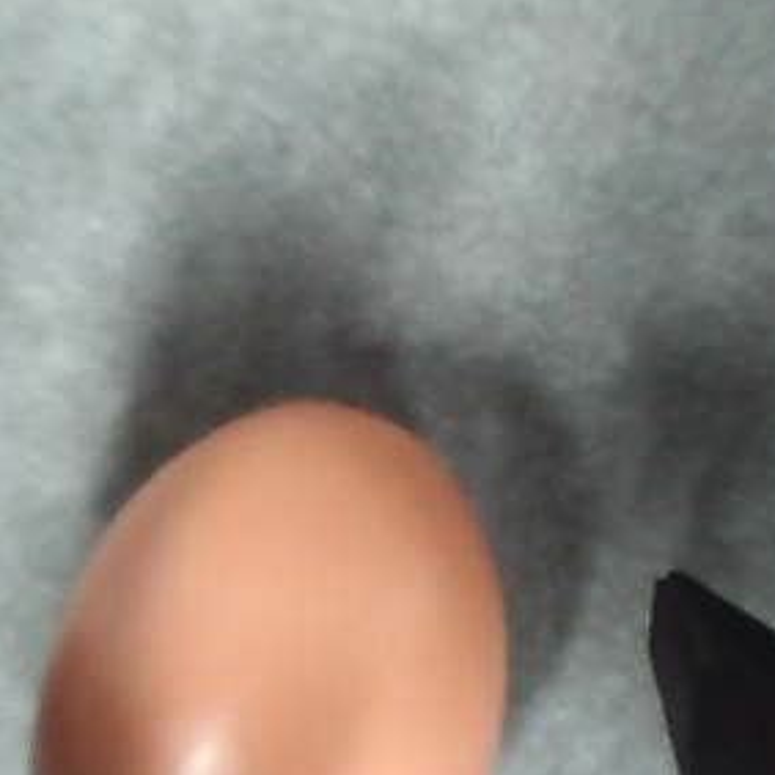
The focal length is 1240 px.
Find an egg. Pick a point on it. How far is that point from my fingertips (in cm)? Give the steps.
Where the fingertips would meet: at (315, 618), depth ≈ 12.3 cm
Egg: at (267, 735), depth ≈ 10.6 cm
Ahead = object depth - fingertip depth = 10.6 - 12.3 = -1.7 cm
Right of the fingertips ≈ -0.4 cm
Down from the fingertips ≈ 0.6 cm
Straight-line distance = √(ahead² + right² + down²) = √((-1.7)² + (-0.4)² + 0.6²) = 1.8 cm
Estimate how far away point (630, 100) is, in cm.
13.8
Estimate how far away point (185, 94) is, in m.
0.146
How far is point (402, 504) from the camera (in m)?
0.114
